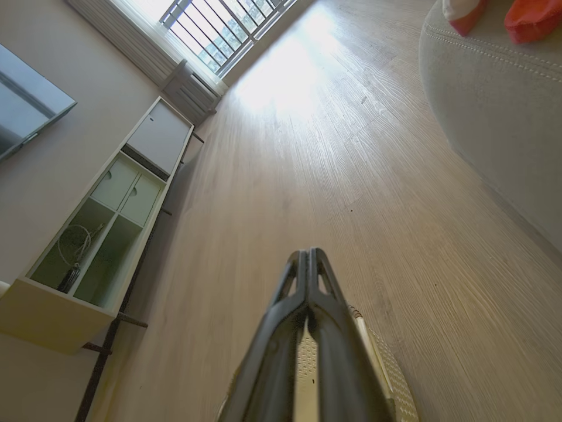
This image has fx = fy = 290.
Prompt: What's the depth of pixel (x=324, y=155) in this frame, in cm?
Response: 107.4 centimeters.

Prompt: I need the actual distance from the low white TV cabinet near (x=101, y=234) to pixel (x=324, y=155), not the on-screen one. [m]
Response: 1.150 meters.

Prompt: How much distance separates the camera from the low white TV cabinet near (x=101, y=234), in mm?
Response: 1469 millimeters.

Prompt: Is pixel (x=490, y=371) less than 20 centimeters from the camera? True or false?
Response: False.

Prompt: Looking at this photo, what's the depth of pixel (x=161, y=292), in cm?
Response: 146.6 centimeters.

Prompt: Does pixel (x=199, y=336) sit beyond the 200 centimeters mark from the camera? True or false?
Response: False.

